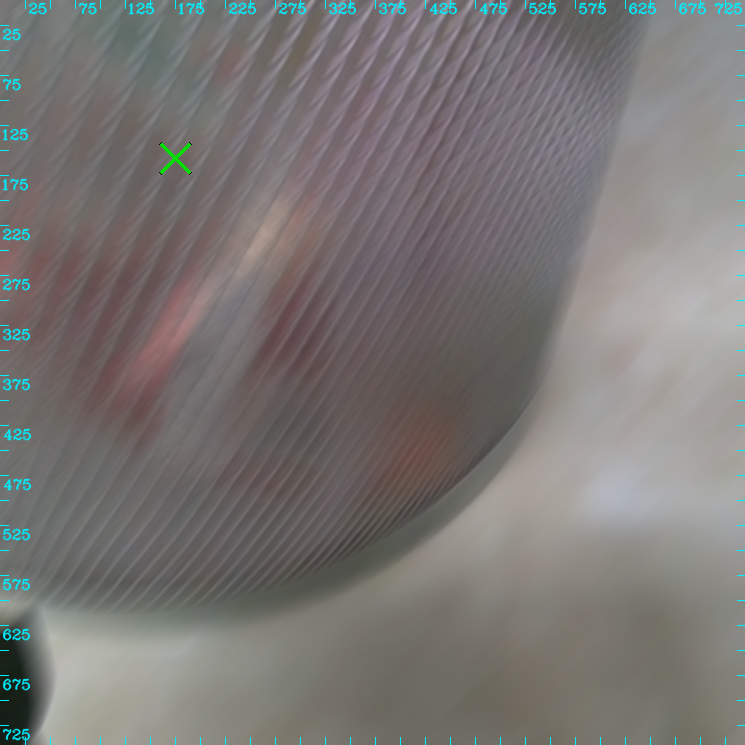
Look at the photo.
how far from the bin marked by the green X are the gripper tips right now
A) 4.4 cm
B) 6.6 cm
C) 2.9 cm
B)
